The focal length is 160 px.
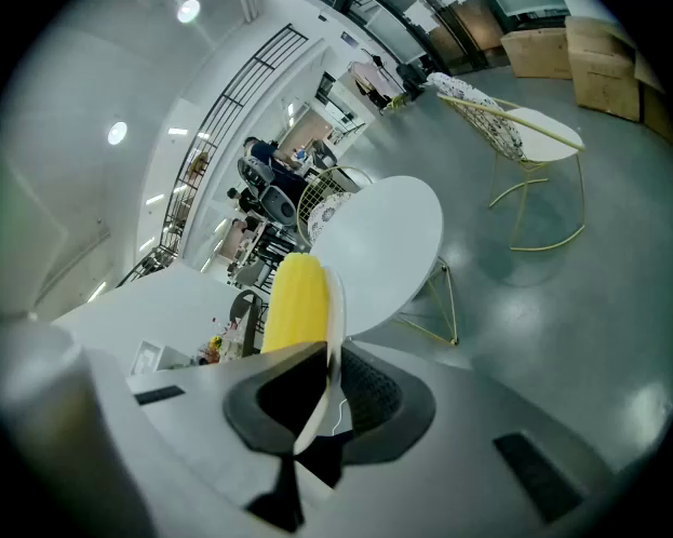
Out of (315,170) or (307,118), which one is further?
(307,118)

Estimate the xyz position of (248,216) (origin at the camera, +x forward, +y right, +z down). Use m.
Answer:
(2.933, -1.743, -1.035)

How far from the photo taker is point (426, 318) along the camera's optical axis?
2.576 feet

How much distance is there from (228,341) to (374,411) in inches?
53.68

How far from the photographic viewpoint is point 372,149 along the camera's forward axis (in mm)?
2647

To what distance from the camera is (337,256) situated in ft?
1.597

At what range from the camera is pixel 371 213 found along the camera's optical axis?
449mm

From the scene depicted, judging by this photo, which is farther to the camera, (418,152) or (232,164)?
(232,164)

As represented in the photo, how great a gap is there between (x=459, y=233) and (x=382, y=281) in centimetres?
85.0

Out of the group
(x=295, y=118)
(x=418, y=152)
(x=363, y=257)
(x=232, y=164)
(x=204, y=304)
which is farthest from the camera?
(x=295, y=118)

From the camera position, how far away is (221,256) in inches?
193.18

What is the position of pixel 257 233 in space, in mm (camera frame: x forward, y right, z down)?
(2720, -1413, -624)

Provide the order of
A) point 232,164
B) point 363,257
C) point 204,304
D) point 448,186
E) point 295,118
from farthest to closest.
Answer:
point 295,118
point 232,164
point 204,304
point 448,186
point 363,257

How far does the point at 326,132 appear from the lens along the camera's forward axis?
15.722ft

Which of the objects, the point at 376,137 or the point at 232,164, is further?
the point at 232,164

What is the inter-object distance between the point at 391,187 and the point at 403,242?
0.214 metres

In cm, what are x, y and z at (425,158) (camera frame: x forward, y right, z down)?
(144.3, 97.2, -120.8)

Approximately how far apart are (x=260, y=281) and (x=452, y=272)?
92.52 inches

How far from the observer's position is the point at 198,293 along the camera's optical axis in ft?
8.487

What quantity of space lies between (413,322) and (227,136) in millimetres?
5048

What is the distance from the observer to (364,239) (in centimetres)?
42.1

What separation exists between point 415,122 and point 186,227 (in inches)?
232.96

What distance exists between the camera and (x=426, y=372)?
6.2 centimetres
